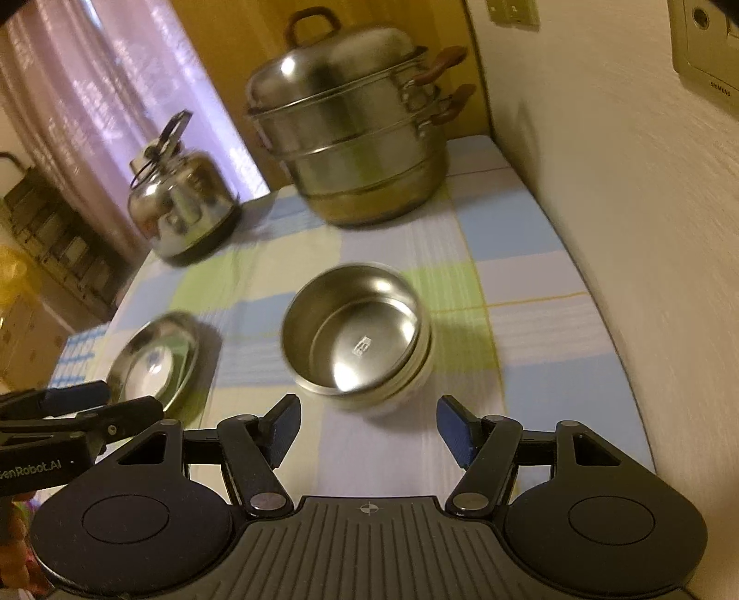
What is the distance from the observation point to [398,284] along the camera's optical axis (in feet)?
0.90

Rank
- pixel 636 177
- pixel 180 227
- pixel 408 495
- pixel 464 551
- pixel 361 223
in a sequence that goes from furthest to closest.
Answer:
pixel 180 227
pixel 361 223
pixel 408 495
pixel 636 177
pixel 464 551

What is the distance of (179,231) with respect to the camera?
1.902 feet

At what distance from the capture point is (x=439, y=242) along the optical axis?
43.4cm

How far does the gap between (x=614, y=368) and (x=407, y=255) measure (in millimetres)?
282

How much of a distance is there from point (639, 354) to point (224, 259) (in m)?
0.64

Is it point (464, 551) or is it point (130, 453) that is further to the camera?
point (130, 453)

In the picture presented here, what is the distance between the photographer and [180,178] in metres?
0.52

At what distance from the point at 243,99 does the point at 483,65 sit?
1.522 feet

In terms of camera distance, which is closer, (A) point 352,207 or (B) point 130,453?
(B) point 130,453

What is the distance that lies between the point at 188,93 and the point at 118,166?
62.1 cm

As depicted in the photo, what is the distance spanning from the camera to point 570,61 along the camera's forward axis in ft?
0.67

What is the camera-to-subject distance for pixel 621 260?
24.2cm

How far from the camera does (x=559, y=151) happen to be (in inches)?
12.54

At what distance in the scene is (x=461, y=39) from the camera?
0.46m

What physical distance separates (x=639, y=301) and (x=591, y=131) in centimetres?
15.5

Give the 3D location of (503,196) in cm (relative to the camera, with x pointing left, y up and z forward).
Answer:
(-19.9, 17.8, 45.4)

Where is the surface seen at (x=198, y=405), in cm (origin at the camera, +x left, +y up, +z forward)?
(21.2, -10.9, 38.9)

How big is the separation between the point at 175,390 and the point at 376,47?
1.656 ft

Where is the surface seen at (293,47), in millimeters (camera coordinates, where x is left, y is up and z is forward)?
(95, 354, 339)

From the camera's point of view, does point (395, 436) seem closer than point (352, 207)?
Yes

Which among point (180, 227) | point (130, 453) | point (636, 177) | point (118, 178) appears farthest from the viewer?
point (118, 178)

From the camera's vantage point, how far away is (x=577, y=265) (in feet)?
1.15
